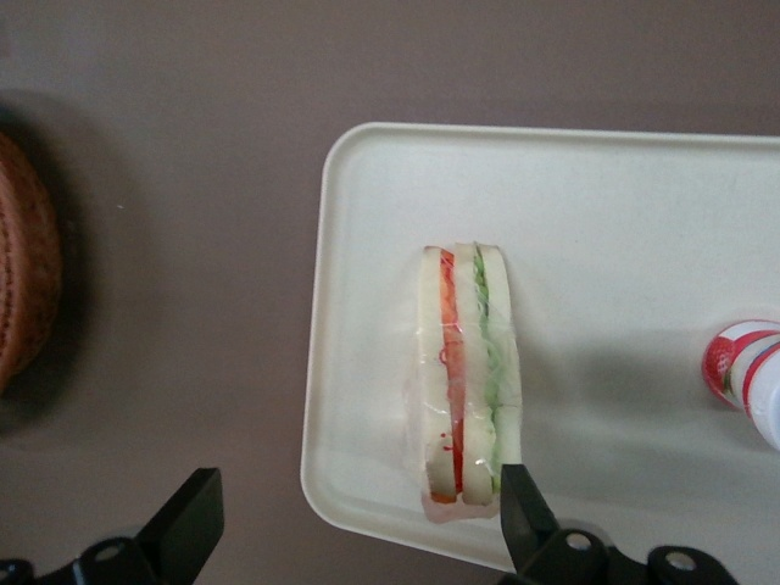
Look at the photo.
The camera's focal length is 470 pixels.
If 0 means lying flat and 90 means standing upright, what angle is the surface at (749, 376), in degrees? approx. 86 deg
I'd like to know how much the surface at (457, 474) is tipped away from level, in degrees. approx. 22 deg
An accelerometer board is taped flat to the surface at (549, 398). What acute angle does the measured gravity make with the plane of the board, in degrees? approx. 90 deg
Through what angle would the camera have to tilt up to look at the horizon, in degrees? approx. 74 deg
